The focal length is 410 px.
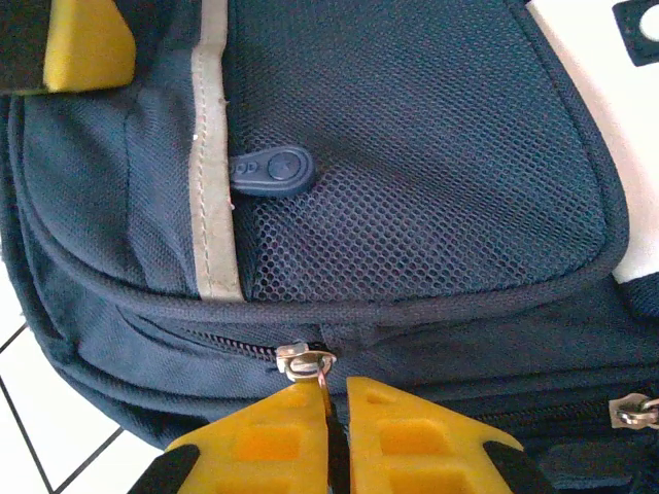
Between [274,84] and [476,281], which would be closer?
[476,281]

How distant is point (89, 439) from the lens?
0.231 metres

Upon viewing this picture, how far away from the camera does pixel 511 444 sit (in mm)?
63

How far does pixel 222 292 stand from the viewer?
0.110m

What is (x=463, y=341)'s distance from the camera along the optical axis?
12.6cm

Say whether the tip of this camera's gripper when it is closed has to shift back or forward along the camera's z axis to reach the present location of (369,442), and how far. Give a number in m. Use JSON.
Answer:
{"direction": "back", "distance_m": 0.029}

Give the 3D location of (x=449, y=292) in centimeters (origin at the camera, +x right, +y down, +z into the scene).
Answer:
(3.2, 1.1, 10.9)

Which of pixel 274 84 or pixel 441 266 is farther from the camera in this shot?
pixel 274 84

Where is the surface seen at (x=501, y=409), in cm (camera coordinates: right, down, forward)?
(5.5, 5.1, 12.9)

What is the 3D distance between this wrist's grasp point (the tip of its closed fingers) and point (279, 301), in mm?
30

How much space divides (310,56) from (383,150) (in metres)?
0.054

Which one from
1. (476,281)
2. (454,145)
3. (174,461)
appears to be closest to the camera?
(174,461)

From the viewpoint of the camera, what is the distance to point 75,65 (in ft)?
0.357

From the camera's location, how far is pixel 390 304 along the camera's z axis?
108mm

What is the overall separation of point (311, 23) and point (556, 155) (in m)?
0.107

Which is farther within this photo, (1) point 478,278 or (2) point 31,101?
(2) point 31,101

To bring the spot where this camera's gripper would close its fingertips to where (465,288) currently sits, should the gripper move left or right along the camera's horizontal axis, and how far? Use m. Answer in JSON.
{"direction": "right", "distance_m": 0.035}

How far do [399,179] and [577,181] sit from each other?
0.058 meters

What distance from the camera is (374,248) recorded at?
115 mm

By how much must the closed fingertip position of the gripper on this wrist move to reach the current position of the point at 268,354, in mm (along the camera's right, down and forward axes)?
(-20, -4, 26)

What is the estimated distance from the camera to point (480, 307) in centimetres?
10.8

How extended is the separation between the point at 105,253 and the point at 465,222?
10.5 centimetres

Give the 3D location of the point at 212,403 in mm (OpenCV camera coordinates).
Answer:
(-40, 53, 140)

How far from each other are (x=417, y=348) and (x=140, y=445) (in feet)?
0.593

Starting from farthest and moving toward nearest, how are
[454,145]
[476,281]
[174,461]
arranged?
[454,145] → [476,281] → [174,461]

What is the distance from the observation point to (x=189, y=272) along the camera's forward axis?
0.112 m

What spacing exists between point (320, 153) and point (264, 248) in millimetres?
37
